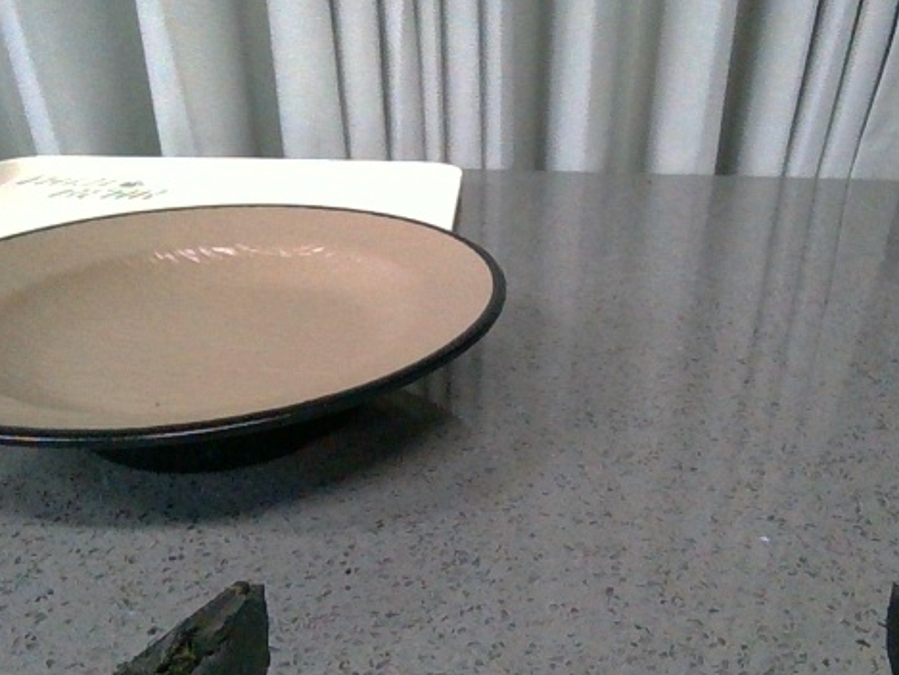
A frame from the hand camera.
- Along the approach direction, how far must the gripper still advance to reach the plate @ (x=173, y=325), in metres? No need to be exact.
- 0.21 metres
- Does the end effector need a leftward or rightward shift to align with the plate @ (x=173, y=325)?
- left
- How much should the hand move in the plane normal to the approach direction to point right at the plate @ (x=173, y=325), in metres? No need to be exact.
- left: 0.14 metres / down: 0.05 metres
